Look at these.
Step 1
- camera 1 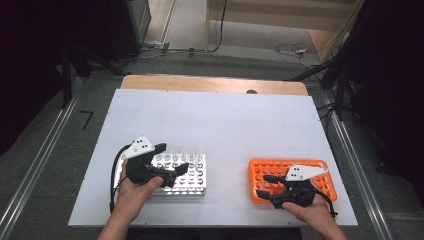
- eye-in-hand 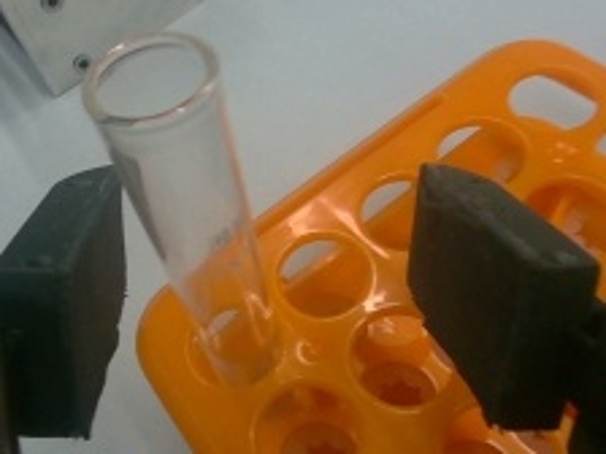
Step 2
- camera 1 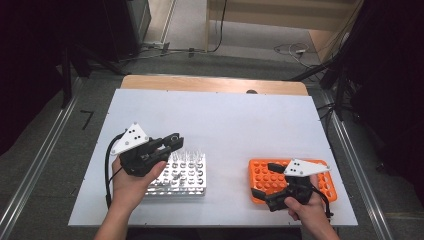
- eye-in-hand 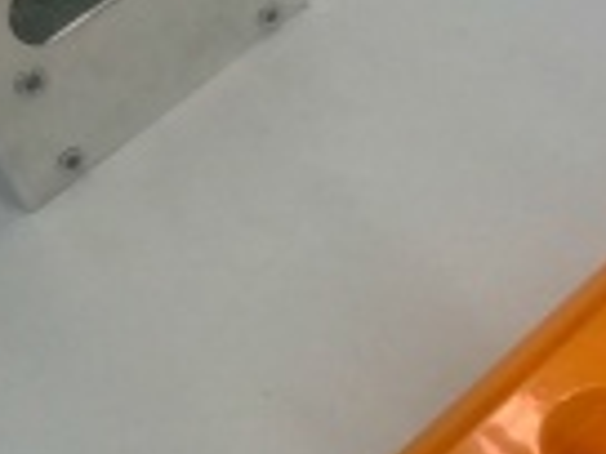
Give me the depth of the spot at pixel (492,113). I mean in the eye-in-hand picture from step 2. 0.249 m
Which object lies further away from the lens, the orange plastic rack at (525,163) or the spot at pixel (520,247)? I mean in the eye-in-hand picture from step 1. the orange plastic rack at (525,163)
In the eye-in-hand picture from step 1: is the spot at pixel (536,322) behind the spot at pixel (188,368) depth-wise no
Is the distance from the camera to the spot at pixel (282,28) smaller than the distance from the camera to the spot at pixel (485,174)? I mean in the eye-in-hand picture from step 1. no
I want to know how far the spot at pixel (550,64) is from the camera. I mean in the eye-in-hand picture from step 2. 0.255 m
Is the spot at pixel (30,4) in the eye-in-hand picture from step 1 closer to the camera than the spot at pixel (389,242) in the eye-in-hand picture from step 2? yes
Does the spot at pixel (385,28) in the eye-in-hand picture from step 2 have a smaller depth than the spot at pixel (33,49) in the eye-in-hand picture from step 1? no
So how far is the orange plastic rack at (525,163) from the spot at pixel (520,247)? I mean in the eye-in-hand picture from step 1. 0.063 m
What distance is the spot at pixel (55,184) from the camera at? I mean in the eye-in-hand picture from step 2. 0.254 m
